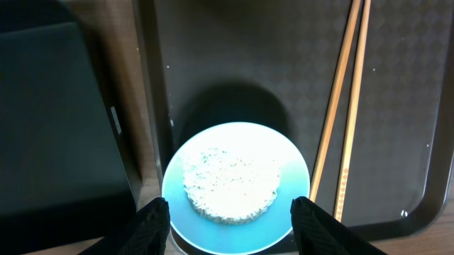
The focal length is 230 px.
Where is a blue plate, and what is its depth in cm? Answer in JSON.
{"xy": [218, 238], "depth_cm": 21.4}
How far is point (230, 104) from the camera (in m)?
0.215
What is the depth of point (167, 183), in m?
0.190
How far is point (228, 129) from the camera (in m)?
0.202
